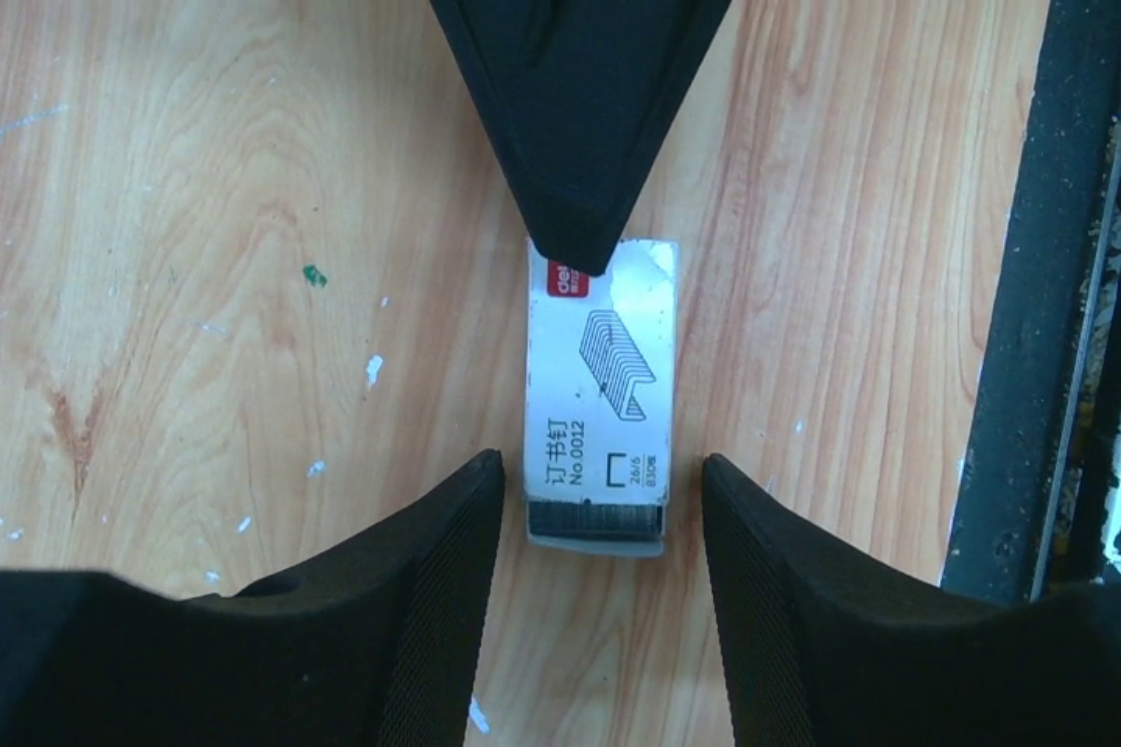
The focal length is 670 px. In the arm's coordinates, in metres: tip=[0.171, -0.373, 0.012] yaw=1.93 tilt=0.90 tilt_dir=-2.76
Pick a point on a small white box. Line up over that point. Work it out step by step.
Small white box: at (598, 419)
Spot straight below the gripper: (600, 463)
Offset right in the image ≈ -0.001 m
Offset up in the image ≈ 0.010 m
Image right, in the arm's axes = (cos(yaw), sin(yaw)) = (cos(1.93), sin(1.93)) = (-0.352, 0.936)
Image up, in the arm's axes = (-sin(yaw), cos(yaw)) = (-0.936, -0.352)
Move = offset right · image right + offset up · image up = -0.001 · (-0.352, 0.936) + 0.010 · (-0.936, -0.352) = (-0.009, -0.004) m
Goal = tip + move = (0.171, -0.373) + (-0.009, -0.004) = (0.162, -0.377) m
Distance to move = √((-0.009)² + (-0.004)²) = 0.010 m
Lined up to begin with (within 0.02 m)? 0.010 < 0.02, so yes
